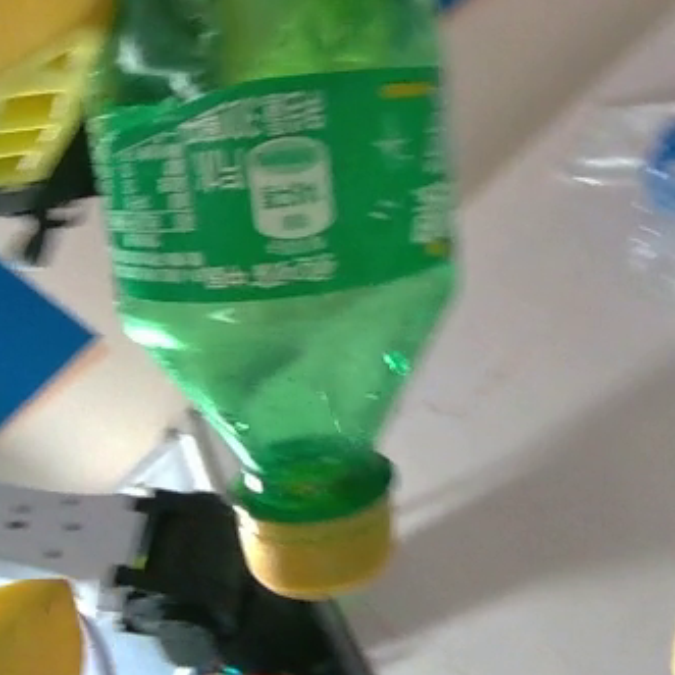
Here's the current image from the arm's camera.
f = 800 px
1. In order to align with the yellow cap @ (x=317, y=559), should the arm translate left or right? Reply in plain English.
Left!
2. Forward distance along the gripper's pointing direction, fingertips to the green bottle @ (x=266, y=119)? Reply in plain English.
44 mm forward.
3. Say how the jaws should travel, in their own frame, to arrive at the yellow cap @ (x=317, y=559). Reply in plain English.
It's 12 mm left, 33 mm down and 46 mm forward in the gripper's frame.
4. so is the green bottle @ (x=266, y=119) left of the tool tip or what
Yes.
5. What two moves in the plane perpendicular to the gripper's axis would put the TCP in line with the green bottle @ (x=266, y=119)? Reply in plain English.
Move 16 mm left and 49 mm up.
